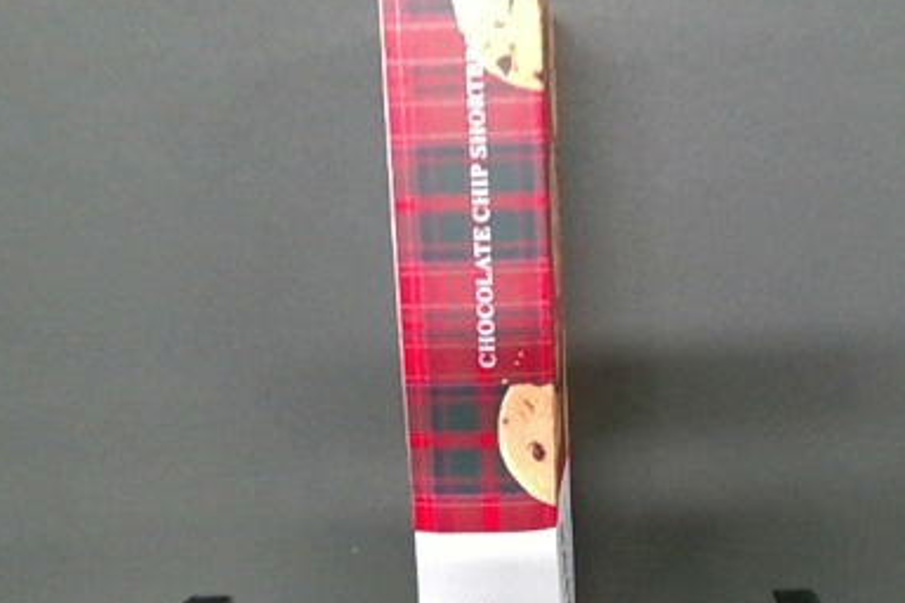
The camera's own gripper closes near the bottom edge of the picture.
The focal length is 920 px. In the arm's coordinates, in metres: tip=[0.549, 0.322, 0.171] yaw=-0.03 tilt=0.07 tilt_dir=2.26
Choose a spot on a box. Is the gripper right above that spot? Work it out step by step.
Box: pixel (481, 411)
Where the gripper would land: (526, 474)
Offset right in the picture ≈ -0.012 m
Offset up in the picture ≈ 0.018 m
Picture right, in the arm's axes = (cos(yaw), sin(yaw)) = (cos(-0.03), sin(-0.03)) = (1.000, -0.030)
Picture up, in the arm's axes = (-sin(yaw), cos(yaw)) = (0.030, 1.000)
Move = offset right × picture right + offset up × picture up = -0.012 × (1.000, -0.030) + 0.018 × (0.030, 1.000) = (-0.011, 0.018) m
Goal = tip + move = (0.549, 0.322) + (-0.011, 0.018) = (0.538, 0.340) m
Distance to move = √((-0.011)² + 0.018²) = 0.021 m
Lined up (within 0.02 m)? 0.021 ≥ 0.02, so no
